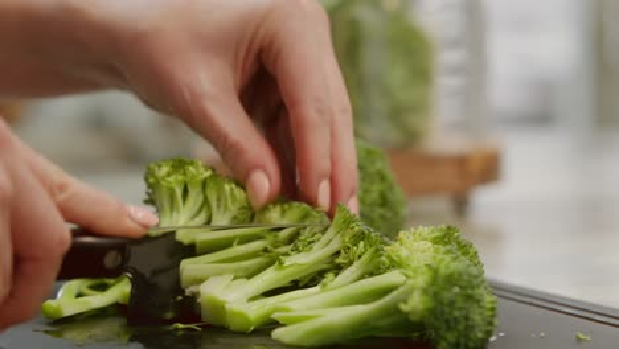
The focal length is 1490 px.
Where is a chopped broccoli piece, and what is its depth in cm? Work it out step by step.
Pixel: (87, 299)
Endpoints: (42, 308), (130, 286)
Apparent span = √((130 − 42)² + (308 − 286)²) = 91 px
Real span ≈ 4.3 cm
Distance from the camera = focal length × real span ÷ apparent span = 1490 × 4.3 ÷ 91 = 70.4 cm
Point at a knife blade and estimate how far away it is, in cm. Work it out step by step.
Pixel: (232, 226)
Endpoints: (148, 229), (327, 224)
Apparent span = √((327 − 148)² + (229 − 224)²) = 179 px
Real span ≈ 8.5 cm
Distance from the camera = focal length × real span ÷ apparent span = 1490 × 8.5 ÷ 179 = 70.8 cm
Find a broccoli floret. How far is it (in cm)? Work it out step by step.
Pixel: (302, 269)
Endpoints: (206, 320), (380, 234)
Apparent span = √((380 − 206)² + (320 − 234)²) = 194 px
Real span ≈ 8.6 cm
Distance from the camera = focal length × real span ÷ apparent span = 1490 × 8.6 ÷ 194 = 66.1 cm
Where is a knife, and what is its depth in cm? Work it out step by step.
Pixel: (142, 269)
Endpoints: (60, 271), (322, 224)
Apparent span = √((322 − 60)² + (271 − 224)²) = 266 px
Real span ≈ 12.4 cm
Distance from the camera = focal length × real span ÷ apparent span = 1490 × 12.4 ÷ 266 = 69.5 cm
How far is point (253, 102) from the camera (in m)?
0.781
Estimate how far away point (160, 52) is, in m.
0.729
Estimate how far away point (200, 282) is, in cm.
69.0
